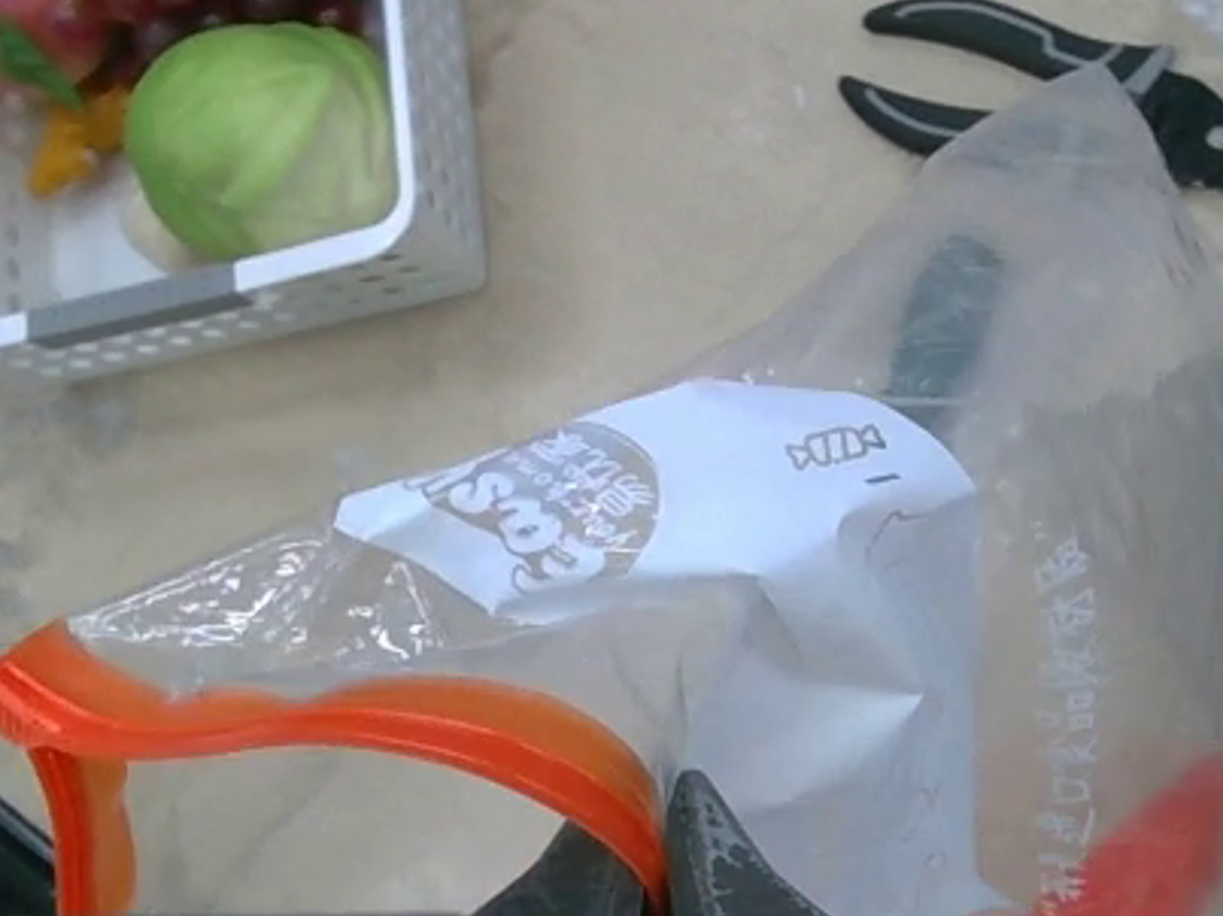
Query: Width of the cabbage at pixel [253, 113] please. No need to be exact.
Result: 3in
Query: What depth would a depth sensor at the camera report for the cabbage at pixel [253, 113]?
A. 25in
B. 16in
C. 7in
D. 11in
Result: B.
